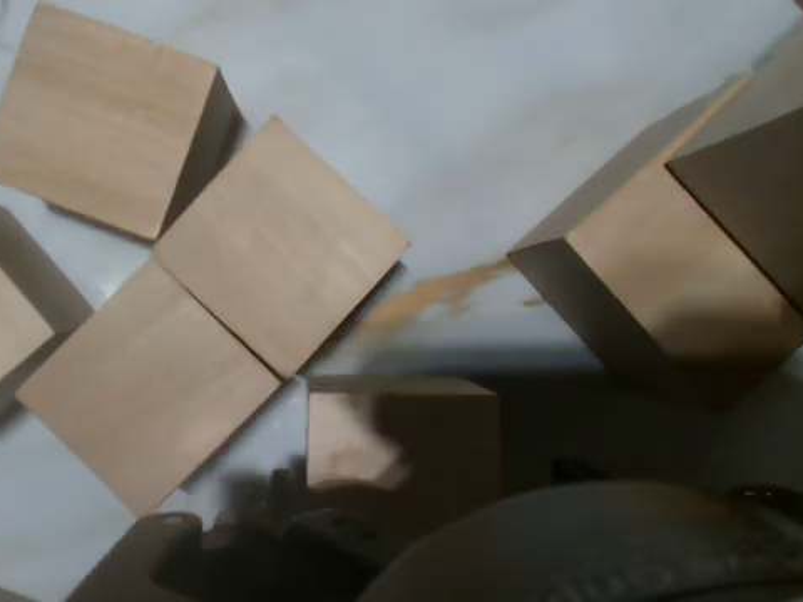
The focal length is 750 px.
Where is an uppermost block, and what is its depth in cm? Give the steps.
Location: (117, 114)
Edge pixels: (83, 214), (146, 39)
Apparent size = sqrt((146 - 83)^2 + (214 - 39)^2) = 186 px
Physical size ≈ 4.8 cm
Depth = focal length * physical size / apparent size = 750 * 4.8 / 186 = 19.4 cm
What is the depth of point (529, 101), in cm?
24.1
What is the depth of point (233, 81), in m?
0.242
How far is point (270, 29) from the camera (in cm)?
24.2
